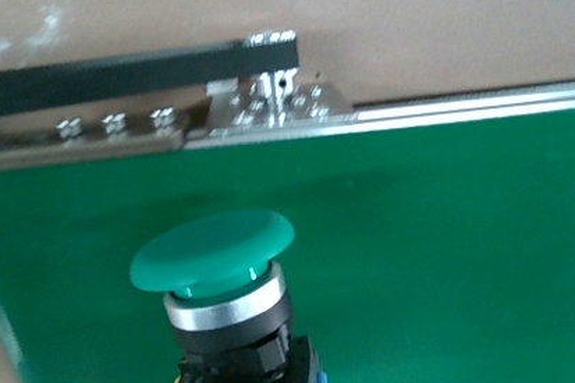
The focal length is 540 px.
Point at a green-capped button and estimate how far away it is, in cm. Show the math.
Position in the image: (209, 256)
Edges: (130, 276), (293, 236)
Span in pixels = √((293 − 130)² + (276 − 236)²) = 168 px
Physical span ≈ 3.8 cm
Distance from the camera = focal length × physical span ÷ span in pixels = 540 × 3.8 ÷ 168 = 12.2 cm
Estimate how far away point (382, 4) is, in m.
0.22
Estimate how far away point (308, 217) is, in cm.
18.0
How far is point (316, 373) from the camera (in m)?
0.14
